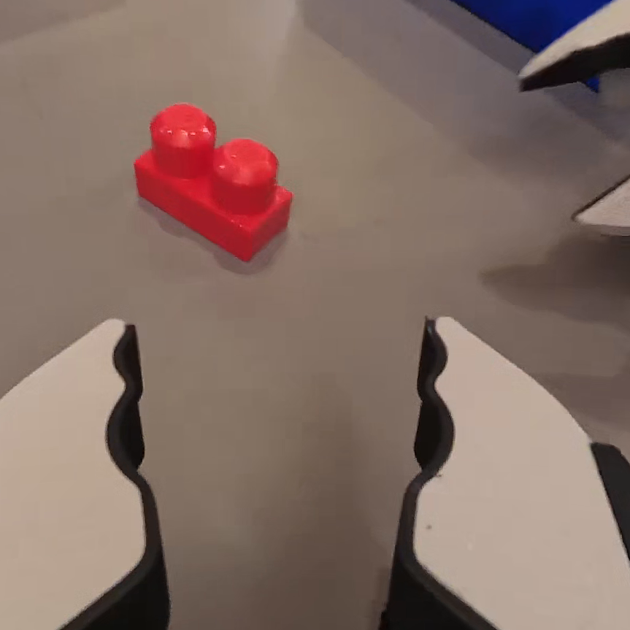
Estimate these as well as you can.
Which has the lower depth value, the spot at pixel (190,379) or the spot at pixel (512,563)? the spot at pixel (512,563)
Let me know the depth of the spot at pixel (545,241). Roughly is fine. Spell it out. twenty-nine centimetres
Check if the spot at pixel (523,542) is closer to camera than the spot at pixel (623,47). yes
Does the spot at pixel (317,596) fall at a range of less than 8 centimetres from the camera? no
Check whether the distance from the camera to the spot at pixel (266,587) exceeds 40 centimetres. no
